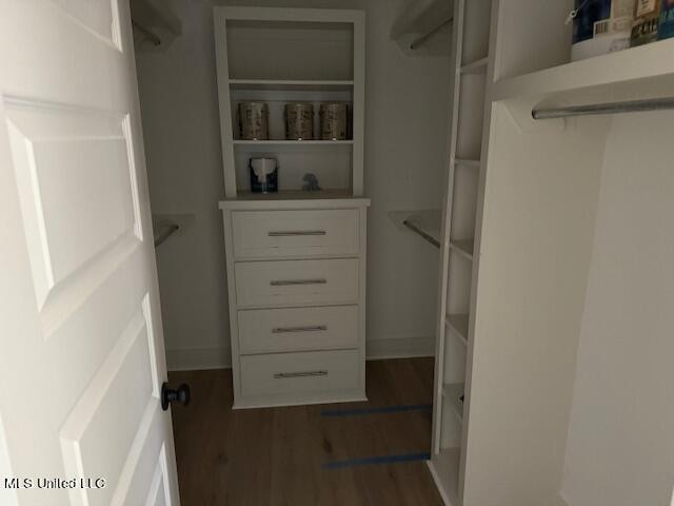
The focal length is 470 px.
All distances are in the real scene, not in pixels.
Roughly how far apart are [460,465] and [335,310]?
0.94 m

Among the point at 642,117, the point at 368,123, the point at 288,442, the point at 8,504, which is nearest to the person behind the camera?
the point at 8,504

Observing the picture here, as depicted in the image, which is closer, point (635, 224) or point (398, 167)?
point (635, 224)

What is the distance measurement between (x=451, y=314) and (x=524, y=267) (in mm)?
439

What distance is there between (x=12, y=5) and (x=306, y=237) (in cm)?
176

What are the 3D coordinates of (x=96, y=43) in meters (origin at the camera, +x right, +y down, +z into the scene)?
(-0.36, -0.31, 0.70)

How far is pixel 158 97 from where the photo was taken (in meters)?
2.37

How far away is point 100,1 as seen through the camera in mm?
742

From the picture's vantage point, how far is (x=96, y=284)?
65cm

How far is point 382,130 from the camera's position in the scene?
254cm

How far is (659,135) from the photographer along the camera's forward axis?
3.86 feet

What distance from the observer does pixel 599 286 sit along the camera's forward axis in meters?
1.42

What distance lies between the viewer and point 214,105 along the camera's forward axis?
2408mm

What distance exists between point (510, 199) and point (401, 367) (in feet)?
5.47

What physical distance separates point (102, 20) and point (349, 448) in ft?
6.18

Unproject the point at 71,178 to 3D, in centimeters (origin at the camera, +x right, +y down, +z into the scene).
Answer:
(-34, -9, 60)

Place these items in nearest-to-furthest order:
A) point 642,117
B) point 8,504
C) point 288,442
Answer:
point 8,504 < point 642,117 < point 288,442

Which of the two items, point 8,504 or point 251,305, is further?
point 251,305

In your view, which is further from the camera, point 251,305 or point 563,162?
point 251,305

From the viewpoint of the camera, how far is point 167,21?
6.74 feet

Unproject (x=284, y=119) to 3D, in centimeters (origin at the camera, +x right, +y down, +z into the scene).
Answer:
(-27, -68, 239)

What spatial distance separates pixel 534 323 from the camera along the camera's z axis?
4.87ft

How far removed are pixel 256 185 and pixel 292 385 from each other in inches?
40.9
